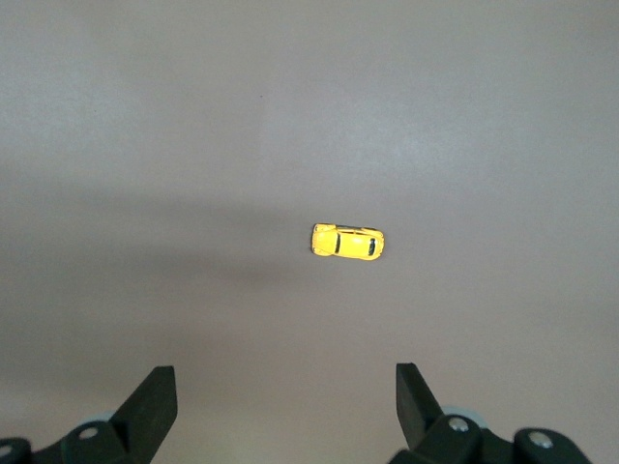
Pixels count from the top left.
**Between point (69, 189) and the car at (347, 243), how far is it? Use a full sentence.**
The Euclidean distance from the car at (347, 243) to point (69, 189) measures 43.3 centimeters.

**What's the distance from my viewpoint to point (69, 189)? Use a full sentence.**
By my estimate, point (69, 189) is 57.0 centimeters from the camera.

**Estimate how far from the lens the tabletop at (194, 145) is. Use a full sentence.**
Seen from the camera, the tabletop at (194, 145) lies at a depth of 55.4 centimeters.

